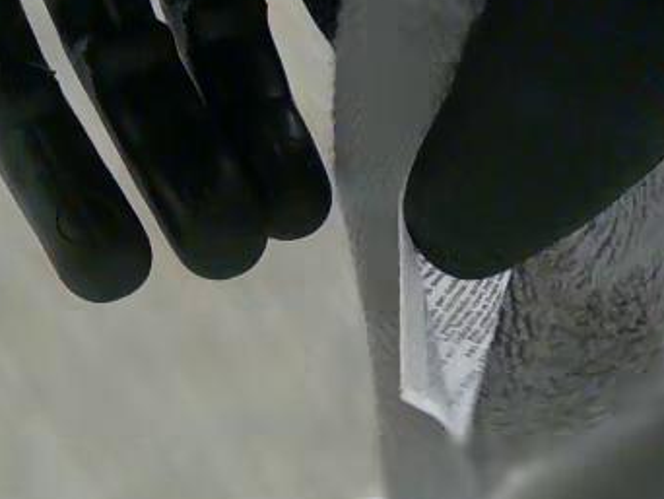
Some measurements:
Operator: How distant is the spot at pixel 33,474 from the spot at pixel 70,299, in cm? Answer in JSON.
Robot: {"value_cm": 12.5}
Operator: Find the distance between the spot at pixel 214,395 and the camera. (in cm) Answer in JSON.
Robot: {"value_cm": 54.1}
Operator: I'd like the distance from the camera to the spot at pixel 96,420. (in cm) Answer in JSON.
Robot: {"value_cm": 52.8}
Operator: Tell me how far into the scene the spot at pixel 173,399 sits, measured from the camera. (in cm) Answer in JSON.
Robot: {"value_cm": 53.7}
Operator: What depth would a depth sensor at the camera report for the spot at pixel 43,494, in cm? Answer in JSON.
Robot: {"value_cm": 52.0}
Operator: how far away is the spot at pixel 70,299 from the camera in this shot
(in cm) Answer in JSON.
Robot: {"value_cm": 53.0}
